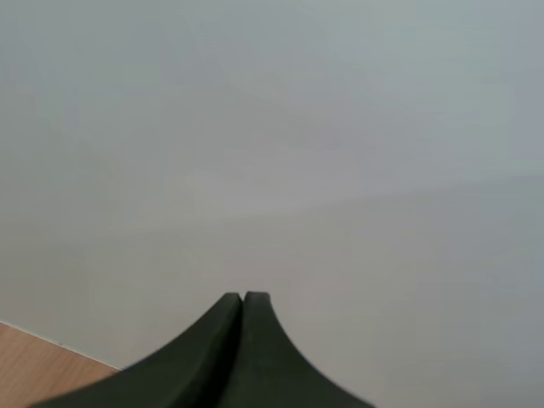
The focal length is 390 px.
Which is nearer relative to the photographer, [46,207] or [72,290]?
[46,207]

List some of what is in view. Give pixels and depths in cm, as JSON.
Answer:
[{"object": "table", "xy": [1, 364], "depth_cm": 44.5}]

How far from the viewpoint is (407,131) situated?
0.22 meters

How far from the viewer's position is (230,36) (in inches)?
8.30

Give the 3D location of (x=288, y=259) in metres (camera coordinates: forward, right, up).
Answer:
(0.300, 0.013, -0.043)

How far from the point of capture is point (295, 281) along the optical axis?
0.31 meters

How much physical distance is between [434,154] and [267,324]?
168 millimetres

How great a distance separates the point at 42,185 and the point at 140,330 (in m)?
0.18

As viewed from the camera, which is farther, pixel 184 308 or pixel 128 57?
pixel 184 308

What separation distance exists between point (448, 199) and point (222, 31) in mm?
166

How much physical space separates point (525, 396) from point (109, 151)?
40.1 centimetres

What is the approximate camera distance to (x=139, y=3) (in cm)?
21.2

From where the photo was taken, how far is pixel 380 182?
0.793ft

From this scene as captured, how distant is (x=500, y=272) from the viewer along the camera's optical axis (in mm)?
261

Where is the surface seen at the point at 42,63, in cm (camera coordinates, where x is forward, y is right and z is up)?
(24.9, -14.4, 8.8)

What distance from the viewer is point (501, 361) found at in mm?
312

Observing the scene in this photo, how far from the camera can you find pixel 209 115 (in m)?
0.24

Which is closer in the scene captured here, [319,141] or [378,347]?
[319,141]
